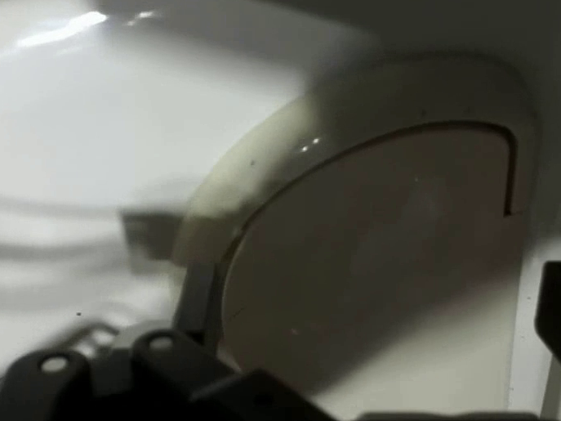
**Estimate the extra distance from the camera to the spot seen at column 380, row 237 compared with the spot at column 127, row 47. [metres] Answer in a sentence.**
The spot seen at column 380, row 237 is farther by 0.053 metres.

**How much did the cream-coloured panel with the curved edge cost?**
Can't tell from the photo

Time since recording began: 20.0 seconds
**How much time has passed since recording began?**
20.0 seconds have passed since recording began.

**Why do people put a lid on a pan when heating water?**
A lid keeps the heat in so the water boils sooner.

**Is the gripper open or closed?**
It looks open

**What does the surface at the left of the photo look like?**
Smooth, shiny and white

